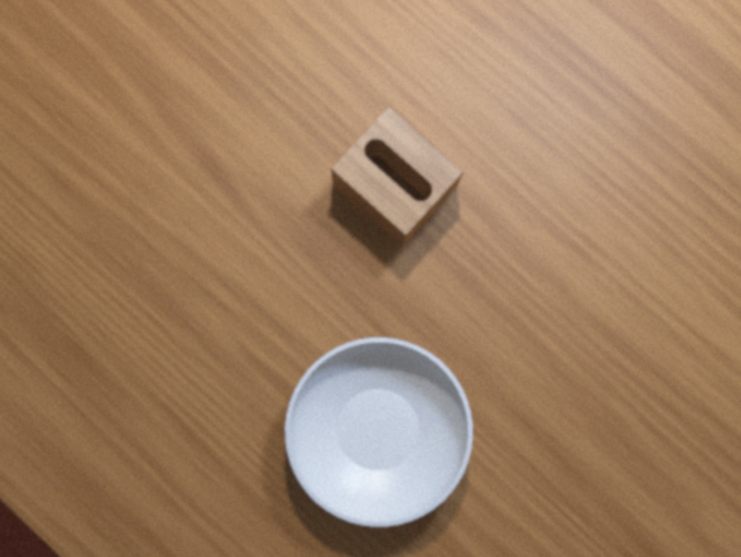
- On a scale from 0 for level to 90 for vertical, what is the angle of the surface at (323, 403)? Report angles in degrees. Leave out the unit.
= 28
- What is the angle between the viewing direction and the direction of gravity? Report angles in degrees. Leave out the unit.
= 9
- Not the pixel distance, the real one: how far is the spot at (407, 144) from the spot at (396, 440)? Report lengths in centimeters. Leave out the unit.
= 18.8
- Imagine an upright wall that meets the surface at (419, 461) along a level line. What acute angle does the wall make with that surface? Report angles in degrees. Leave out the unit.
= 67
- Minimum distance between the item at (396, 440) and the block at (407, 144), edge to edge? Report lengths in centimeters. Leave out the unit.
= 6.4
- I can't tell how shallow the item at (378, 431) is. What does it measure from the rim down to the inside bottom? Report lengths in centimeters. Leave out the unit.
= 2.6
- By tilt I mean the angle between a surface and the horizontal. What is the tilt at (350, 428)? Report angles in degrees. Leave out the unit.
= 0
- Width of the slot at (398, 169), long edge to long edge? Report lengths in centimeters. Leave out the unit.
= 1.5
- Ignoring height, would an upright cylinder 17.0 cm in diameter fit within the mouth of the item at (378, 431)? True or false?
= False
